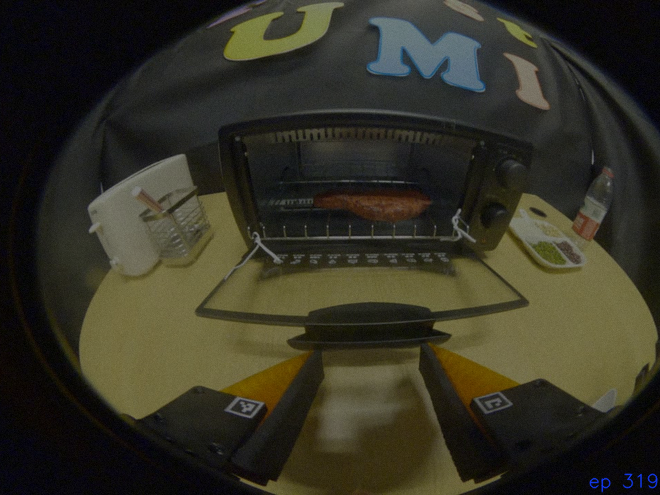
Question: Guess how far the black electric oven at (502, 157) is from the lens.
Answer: Depth: 6.6 inches.

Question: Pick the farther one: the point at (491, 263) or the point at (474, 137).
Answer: It would be the point at (491, 263).

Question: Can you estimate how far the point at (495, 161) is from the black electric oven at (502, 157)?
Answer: It's about 0.4 inches.

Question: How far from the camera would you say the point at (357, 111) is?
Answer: Roughly 6.5 inches.

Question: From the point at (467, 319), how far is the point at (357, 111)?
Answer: My estimate is 10.2 inches.

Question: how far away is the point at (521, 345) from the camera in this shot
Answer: 5.5 inches.

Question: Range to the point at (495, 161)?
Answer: About 6.8 inches from the camera.

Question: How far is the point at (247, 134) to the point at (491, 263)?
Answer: 14.2 inches or so.

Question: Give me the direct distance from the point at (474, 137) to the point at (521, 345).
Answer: Looks like 10.0 inches.

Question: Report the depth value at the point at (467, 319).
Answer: Around 7.3 inches.

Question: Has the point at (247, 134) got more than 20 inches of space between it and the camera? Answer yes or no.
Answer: no

